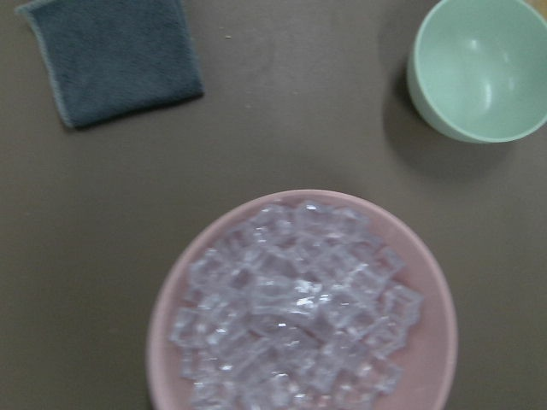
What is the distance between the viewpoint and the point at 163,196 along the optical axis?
13.76 inches

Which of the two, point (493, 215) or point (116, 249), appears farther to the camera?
point (493, 215)

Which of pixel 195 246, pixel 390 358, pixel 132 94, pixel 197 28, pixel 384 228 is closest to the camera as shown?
pixel 195 246

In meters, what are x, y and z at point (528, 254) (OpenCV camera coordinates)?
(0.246, 0.050, 0.382)

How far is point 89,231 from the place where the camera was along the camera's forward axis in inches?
13.39

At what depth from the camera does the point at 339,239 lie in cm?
29.0

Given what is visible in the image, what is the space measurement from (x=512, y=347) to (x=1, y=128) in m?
0.502

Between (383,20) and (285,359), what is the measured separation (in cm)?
32.4

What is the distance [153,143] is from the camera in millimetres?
352

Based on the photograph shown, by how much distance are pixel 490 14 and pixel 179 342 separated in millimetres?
381

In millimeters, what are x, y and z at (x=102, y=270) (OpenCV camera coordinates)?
(-148, 57, 339)

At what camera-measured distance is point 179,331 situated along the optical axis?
0.891 ft

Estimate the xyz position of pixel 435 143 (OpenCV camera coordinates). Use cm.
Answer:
(15.5, -5.8, 38.0)

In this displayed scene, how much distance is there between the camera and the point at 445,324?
0.268 m

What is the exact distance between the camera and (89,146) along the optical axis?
34.5 cm

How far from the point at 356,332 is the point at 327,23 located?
0.927 feet

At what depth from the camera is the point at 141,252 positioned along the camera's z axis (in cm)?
34.4

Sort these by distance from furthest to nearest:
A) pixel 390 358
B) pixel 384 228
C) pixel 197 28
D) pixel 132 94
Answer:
pixel 197 28
pixel 132 94
pixel 390 358
pixel 384 228

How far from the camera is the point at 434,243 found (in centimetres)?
37.2

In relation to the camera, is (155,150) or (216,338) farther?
(155,150)

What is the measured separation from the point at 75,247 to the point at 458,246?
34.6 centimetres

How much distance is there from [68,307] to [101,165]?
124 millimetres
